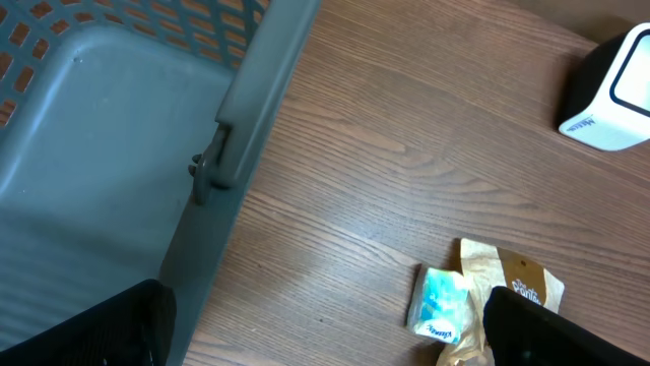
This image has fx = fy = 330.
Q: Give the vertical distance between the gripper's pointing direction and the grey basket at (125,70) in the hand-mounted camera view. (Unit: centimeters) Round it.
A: up: 3
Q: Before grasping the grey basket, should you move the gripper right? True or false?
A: false
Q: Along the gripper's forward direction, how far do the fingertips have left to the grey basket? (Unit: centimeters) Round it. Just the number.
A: 29
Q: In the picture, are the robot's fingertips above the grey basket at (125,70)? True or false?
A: false
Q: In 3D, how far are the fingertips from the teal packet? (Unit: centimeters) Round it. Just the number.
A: 30
